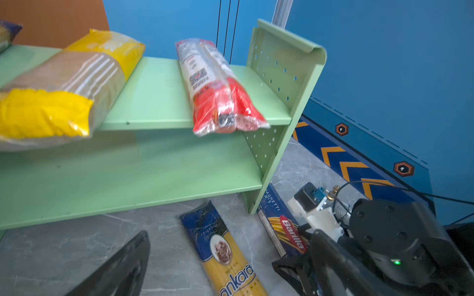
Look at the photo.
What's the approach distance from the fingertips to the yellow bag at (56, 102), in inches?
2.3 inches.

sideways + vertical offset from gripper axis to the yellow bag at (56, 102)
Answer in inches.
4.8 inches left, 2.4 inches up.

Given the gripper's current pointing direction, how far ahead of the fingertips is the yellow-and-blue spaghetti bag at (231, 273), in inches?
4.3 inches.

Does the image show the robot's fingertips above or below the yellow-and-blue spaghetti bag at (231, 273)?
Above.

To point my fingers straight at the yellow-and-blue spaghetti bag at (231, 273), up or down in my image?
Down.

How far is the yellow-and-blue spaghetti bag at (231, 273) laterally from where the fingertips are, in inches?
0.1 inches right.

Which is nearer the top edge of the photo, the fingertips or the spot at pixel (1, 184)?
The spot at pixel (1, 184).

